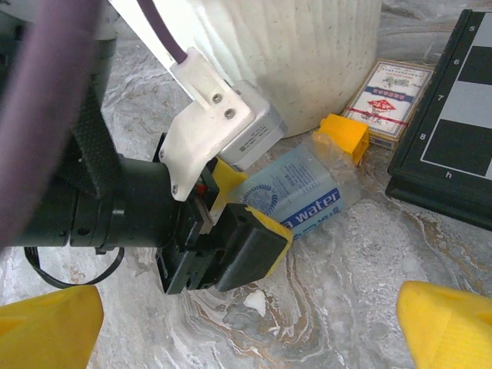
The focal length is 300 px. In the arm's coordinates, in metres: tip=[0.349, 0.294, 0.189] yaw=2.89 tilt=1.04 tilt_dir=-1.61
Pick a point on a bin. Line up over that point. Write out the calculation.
Bin: pixel (307, 46)
Going straight down, the gripper lands at: (326, 339)
Offset right in the picture ≈ 0.032 m (as if seen from straight overhead; perspective puts the point's pixel left of the landing spot)
Offset up in the picture ≈ 0.173 m
Picture right, in the arm's axes = (cos(yaw), sin(yaw)) = (cos(2.89), sin(2.89)) = (-0.969, 0.249)
Picture up, in the arm's axes = (-sin(yaw), cos(yaw)) = (-0.249, -0.969)
Move = offset right · picture right + offset up · picture up = 0.032 · (-0.969, 0.249) + 0.173 · (-0.249, -0.969) = (-0.074, -0.160) m
Goal = tip + move = (0.349, 0.294) + (-0.074, -0.160) = (0.275, 0.134) m
Distance to move = √((-0.074)² + (-0.160)²) = 0.176 m
Already lined up (within 0.02 m)? 0.176 ≥ 0.02, so no
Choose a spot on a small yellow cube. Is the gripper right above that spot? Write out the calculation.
Small yellow cube: pixel (344, 137)
Going straight down, the gripper lands at: (326, 339)
Offset right in the picture ≈ 0.044 m
Offset up in the picture ≈ 0.153 m
Picture right, in the arm's axes = (cos(yaw), sin(yaw)) = (cos(2.89), sin(2.89)) = (-0.969, 0.249)
Picture up, in the arm's axes = (-sin(yaw), cos(yaw)) = (-0.249, -0.969)
Move = offset right · picture right + offset up · picture up = 0.044 · (-0.969, 0.249) + 0.153 · (-0.249, -0.969) = (-0.081, -0.137) m
Goal = tip + move = (0.349, 0.294) + (-0.081, -0.137) = (0.268, 0.157) m
Distance to move = √((-0.081)² + (-0.137)²) = 0.159 m
Lined up (within 0.02 m)? 0.159 ≥ 0.02, so no
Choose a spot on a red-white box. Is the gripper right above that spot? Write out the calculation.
Red-white box: pixel (388, 92)
Going straight down, the gripper lands at: (326, 339)
Offset right in the picture ≈ 0.094 m
Offset up in the picture ≈ 0.203 m
Picture right, in the arm's axes = (cos(yaw), sin(yaw)) = (cos(2.89), sin(2.89)) = (-0.969, 0.249)
Picture up, in the arm's axes = (-sin(yaw), cos(yaw)) = (-0.249, -0.969)
Move = offset right · picture right + offset up · picture up = 0.094 · (-0.969, 0.249) + 0.203 · (-0.249, -0.969) = (-0.142, -0.173) m
Goal = tip + move = (0.349, 0.294) + (-0.142, -0.173) = (0.207, 0.121) m
Distance to move = √((-0.142)² + (-0.173)²) = 0.224 m
Lined up (within 0.02 m)? 0.224 ≥ 0.02, so no
